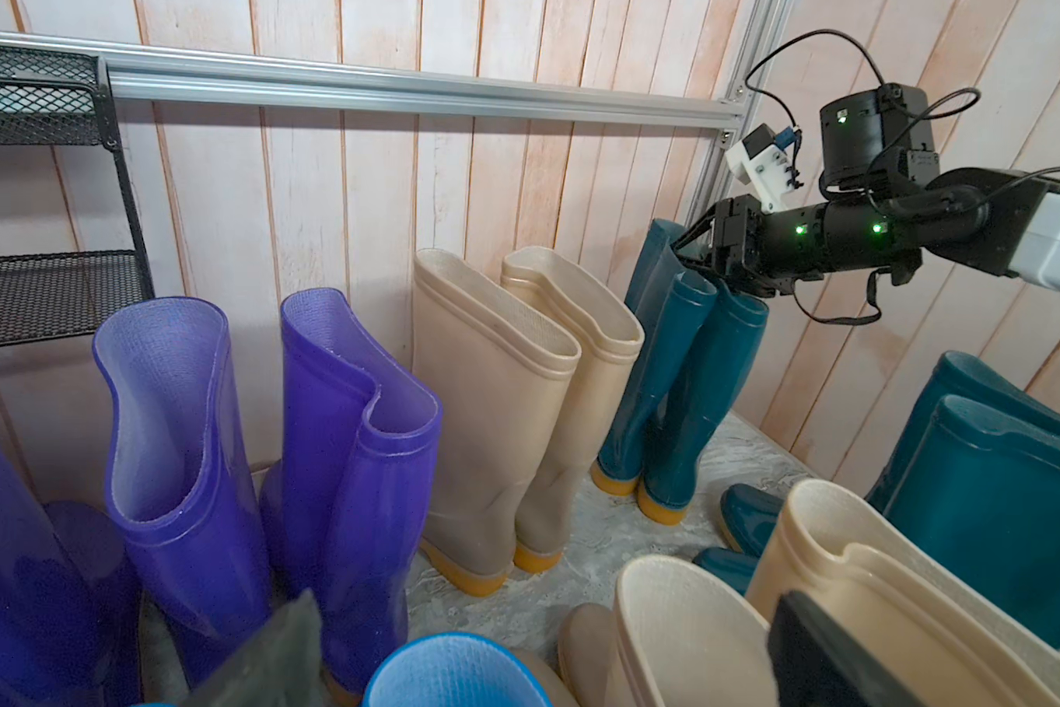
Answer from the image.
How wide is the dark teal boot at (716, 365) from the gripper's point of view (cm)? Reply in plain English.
5.4 centimeters or so.
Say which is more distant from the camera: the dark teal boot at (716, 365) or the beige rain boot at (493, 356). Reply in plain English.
The dark teal boot is further away.
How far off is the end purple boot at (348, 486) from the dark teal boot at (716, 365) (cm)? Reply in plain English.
Roughly 32.4 centimeters.
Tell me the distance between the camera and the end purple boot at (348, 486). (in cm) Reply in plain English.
Roughly 27.7 centimeters from the viewpoint.
